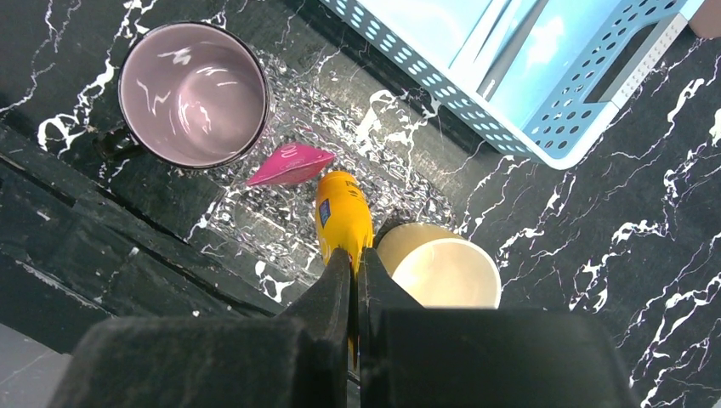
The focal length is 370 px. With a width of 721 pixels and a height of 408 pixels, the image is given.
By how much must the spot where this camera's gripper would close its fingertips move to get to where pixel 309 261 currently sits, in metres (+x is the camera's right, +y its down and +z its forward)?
(-0.040, 0.032, 0.192)

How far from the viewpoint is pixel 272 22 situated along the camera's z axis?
305 mm

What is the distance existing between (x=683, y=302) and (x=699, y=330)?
43 millimetres

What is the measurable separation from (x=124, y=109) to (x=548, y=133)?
0.31m

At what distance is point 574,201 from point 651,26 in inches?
6.28

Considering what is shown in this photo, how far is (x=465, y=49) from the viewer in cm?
32.3

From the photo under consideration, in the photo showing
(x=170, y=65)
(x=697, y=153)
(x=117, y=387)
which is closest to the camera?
(x=117, y=387)

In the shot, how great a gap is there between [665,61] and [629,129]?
0.236ft

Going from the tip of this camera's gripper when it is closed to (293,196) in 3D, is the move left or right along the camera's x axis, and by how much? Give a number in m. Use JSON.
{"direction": "left", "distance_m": 0.052}

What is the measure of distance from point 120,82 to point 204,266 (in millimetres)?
174

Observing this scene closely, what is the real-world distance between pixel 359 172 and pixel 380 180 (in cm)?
2.1

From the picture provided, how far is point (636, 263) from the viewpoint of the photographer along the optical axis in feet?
1.28

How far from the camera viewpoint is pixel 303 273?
13.50 inches

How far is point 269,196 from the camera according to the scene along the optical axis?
12.89 inches

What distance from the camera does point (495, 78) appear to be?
0.33 metres

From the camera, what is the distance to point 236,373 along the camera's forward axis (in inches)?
1.19

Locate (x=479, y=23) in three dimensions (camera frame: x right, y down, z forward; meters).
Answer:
(0.104, -0.162, 0.322)

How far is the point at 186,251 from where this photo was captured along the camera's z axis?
12.94 inches

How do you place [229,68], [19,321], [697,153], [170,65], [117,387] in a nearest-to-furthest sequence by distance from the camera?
[117,387] → [170,65] → [229,68] → [19,321] → [697,153]

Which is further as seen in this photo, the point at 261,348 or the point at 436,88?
the point at 436,88

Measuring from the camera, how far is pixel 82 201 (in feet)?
0.99

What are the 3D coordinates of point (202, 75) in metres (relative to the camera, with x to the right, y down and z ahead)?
(-0.129, -0.108, 0.298)

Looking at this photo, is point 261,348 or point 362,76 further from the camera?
point 362,76

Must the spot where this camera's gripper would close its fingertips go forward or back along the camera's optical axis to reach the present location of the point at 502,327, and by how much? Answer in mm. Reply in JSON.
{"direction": "back", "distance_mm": 116}

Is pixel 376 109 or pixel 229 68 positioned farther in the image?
pixel 376 109

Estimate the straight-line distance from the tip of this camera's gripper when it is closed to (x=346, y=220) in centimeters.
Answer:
1.6

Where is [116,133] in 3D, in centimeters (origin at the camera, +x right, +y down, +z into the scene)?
(-15.9, -4.8, 23.6)
